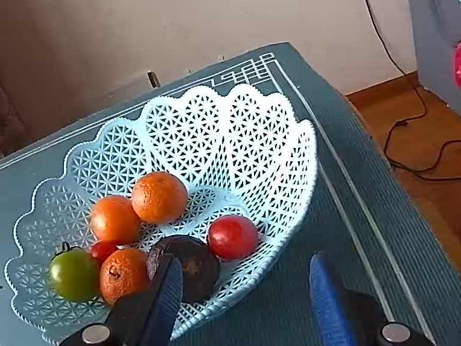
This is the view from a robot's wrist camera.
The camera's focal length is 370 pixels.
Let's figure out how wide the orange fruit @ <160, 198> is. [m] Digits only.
0.039
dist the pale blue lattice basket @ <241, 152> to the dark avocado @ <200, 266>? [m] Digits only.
0.103
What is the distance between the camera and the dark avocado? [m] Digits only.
0.204
